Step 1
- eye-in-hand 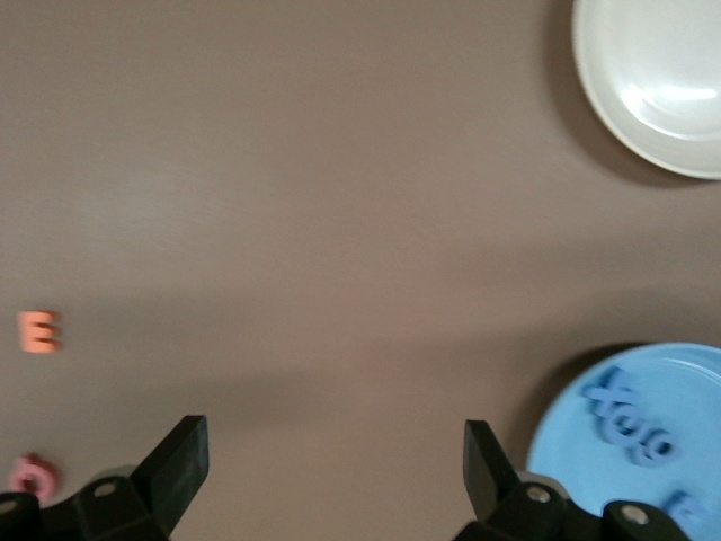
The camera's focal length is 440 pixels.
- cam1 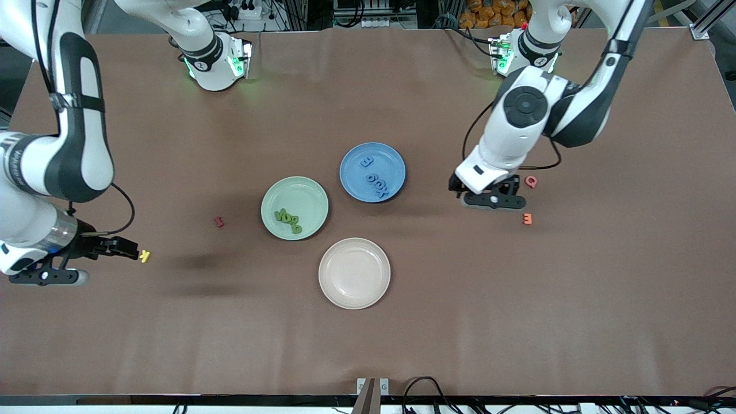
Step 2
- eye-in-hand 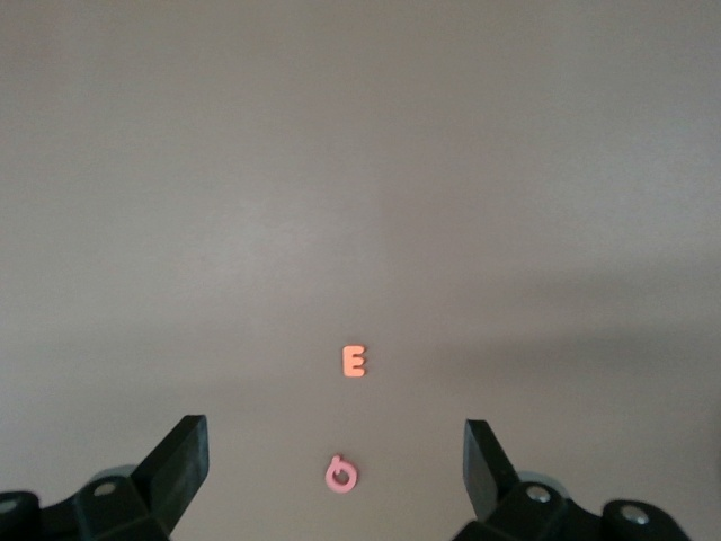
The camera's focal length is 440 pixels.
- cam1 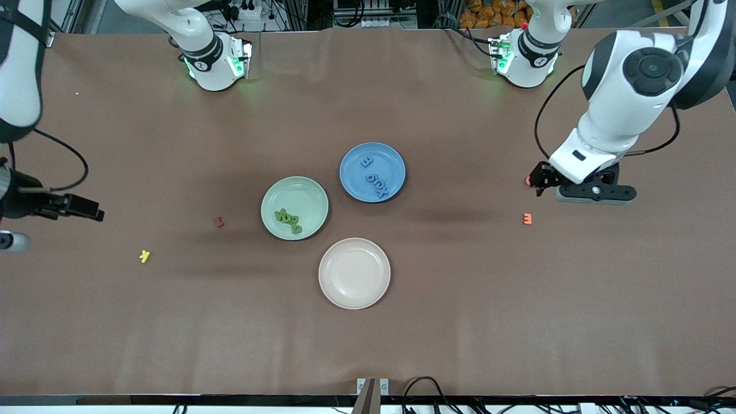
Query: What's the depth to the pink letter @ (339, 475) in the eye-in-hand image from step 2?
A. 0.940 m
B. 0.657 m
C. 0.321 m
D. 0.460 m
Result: D
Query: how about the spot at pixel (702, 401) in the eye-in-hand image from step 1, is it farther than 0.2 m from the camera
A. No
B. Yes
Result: B
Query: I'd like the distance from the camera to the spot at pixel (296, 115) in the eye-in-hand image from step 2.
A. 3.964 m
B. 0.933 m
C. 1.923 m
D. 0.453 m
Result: D
